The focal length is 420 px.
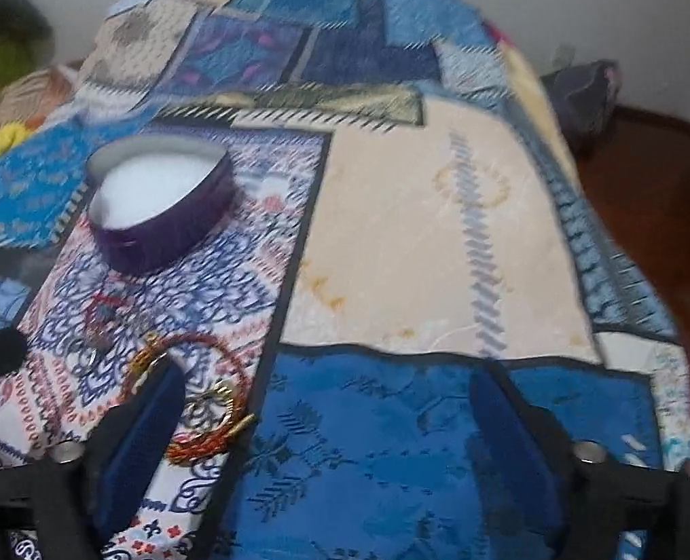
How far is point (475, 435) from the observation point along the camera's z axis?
152 mm

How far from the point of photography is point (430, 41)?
582 millimetres

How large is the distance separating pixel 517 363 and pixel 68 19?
1.92m

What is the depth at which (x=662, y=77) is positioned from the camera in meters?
1.31

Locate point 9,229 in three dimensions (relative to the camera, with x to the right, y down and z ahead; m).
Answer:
(-0.259, -0.035, 0.246)

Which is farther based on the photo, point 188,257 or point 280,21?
point 280,21

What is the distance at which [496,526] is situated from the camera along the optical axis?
0.397ft

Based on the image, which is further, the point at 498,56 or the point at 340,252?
the point at 498,56

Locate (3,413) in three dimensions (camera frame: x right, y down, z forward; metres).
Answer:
(-0.167, 0.069, 0.149)

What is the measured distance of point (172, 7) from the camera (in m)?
0.58

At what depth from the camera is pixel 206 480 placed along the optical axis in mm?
134

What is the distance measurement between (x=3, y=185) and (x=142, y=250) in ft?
0.73

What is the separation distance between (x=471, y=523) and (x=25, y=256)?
30.3 cm

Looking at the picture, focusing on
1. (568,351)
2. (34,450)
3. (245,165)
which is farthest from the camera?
(245,165)

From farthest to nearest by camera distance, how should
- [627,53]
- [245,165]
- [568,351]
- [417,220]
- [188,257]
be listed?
[627,53]
[245,165]
[417,220]
[188,257]
[568,351]

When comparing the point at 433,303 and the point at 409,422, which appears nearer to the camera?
the point at 409,422

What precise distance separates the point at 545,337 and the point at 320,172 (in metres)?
0.18

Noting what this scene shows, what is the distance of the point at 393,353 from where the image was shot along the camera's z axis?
0.19 m

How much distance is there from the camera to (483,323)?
0.20 m

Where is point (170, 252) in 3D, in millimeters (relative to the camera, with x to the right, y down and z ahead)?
(-98, -15, 222)

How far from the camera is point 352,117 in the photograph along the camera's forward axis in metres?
0.33

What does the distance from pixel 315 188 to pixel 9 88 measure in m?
1.24

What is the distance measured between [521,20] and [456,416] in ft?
5.30
